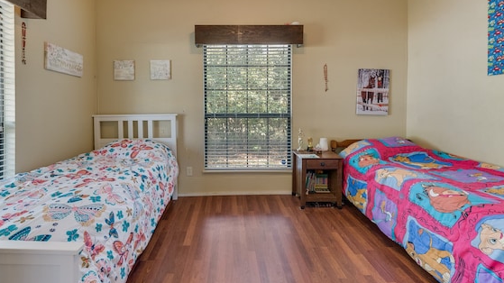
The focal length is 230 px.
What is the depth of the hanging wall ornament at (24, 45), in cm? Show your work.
Edge pixels: (24, 21), (23, 64)
Real size: about 35.1 cm
Size in the image = sqrt((24 - 23)^2 + (64 - 21)^2) = 43 px
Depth = focal length * real size / size in the image = 230 * 35.1 / 43 = 187.7 cm
